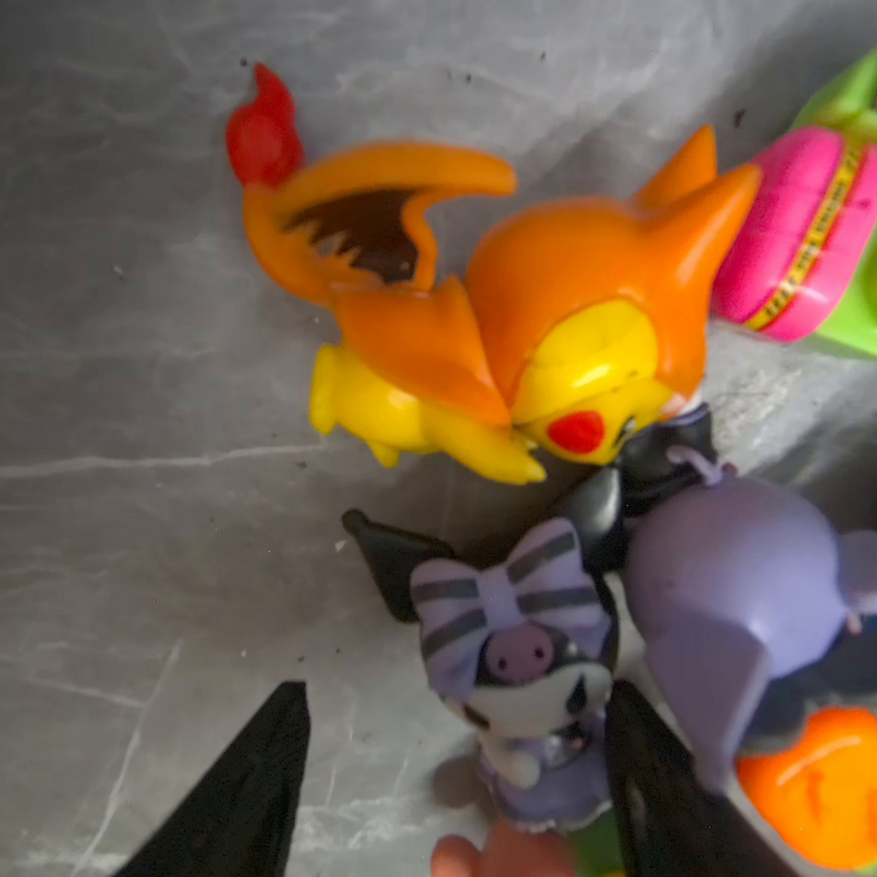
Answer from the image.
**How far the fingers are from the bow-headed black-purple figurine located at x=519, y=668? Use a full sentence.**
Distance from the claw tips to the bow-headed black-purple figurine located at x=519, y=668 is estimated at 2.4 centimeters.

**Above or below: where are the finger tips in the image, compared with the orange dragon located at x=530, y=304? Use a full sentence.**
In the image, the finger tips are below the orange dragon located at x=530, y=304.

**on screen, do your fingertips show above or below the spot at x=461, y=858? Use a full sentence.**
The fingertips appear above the spot at x=461, y=858 in the photo.

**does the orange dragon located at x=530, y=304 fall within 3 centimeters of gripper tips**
no

